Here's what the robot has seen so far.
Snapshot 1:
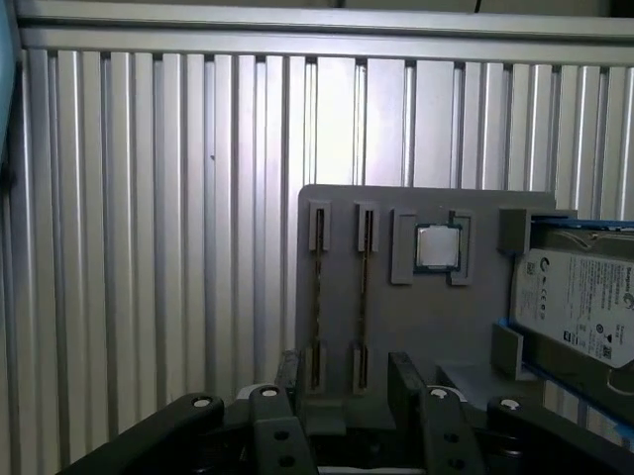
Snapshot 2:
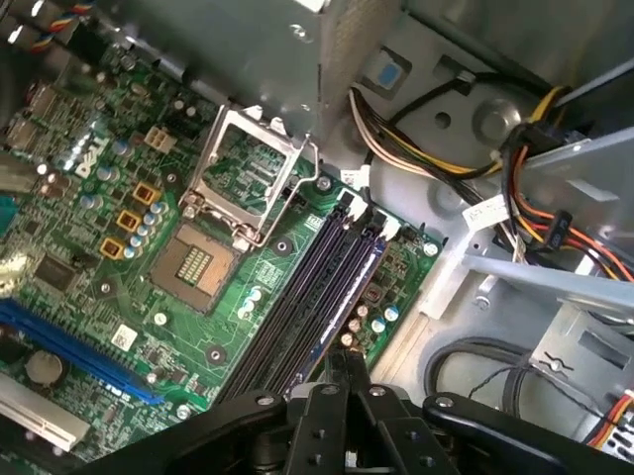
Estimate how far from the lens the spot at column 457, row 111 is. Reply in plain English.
The estimated depth of the spot at column 457, row 111 from the camera is 233 millimetres.
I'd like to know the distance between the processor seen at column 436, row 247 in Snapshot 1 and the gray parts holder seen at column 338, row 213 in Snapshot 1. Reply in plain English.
The direct distance between the processor seen at column 436, row 247 in Snapshot 1 and the gray parts holder seen at column 338, row 213 in Snapshot 1 works out to 79 millimetres.
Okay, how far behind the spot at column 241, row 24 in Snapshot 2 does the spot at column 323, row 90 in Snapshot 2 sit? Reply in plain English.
Subtracting the depth of the spot at column 241, row 24 in Snapshot 2 from that of the spot at column 323, row 90 in Snapshot 2 gives 23 millimetres.
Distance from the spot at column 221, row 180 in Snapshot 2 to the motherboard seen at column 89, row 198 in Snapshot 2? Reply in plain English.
The spot at column 221, row 180 in Snapshot 2 lies at a distance from the motherboard seen at column 89, row 198 in Snapshot 2 of about 73 millimetres.
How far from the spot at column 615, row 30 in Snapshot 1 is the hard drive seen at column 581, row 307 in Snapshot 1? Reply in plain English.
As the crow flies, the hard drive seen at column 581, row 307 in Snapshot 1 to the spot at column 615, row 30 in Snapshot 1 is 232 millimetres.
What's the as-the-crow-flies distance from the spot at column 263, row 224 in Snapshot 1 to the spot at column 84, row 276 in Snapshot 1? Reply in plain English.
The distance of the spot at column 263, row 224 in Snapshot 1 from the spot at column 84, row 276 in Snapshot 1 is about 149 millimetres.
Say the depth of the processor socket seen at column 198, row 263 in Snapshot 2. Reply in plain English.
In camera coordinates, the processor socket seen at column 198, row 263 in Snapshot 2 has a depth of 225 millimetres.
